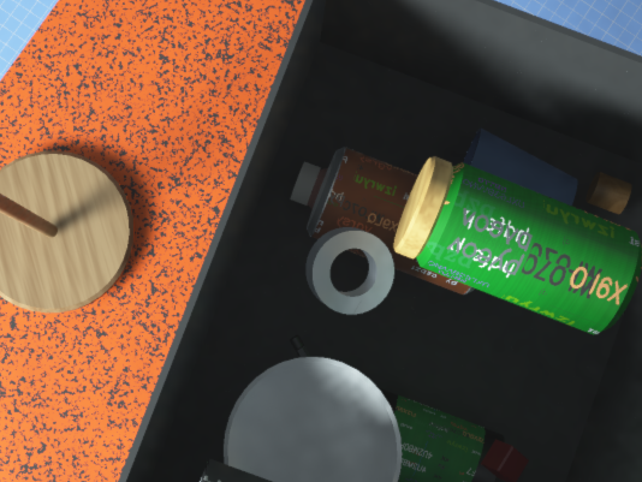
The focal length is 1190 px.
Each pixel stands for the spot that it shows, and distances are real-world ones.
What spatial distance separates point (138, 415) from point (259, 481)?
19.4cm

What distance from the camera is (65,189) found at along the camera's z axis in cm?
89.4

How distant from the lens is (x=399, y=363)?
2.960 feet

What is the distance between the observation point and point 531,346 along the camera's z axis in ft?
2.98

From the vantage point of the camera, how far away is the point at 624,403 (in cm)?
82.7

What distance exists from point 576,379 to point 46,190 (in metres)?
0.42

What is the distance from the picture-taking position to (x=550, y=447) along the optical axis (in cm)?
90.1

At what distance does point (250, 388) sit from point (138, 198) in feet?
0.67

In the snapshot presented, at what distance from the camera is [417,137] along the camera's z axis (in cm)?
91.9

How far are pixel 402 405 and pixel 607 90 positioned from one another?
262 mm

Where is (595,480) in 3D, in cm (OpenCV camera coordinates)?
(19.0, 16.5, 82.7)

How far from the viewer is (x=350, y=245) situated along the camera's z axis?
0.78m

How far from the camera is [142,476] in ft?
2.59

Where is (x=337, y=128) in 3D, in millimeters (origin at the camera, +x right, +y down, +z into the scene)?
(12, -87, 917)

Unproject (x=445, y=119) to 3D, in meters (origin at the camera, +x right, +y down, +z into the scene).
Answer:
(0.096, -0.094, 0.921)

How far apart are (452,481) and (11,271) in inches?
14.07

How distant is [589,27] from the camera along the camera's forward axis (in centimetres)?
178.8
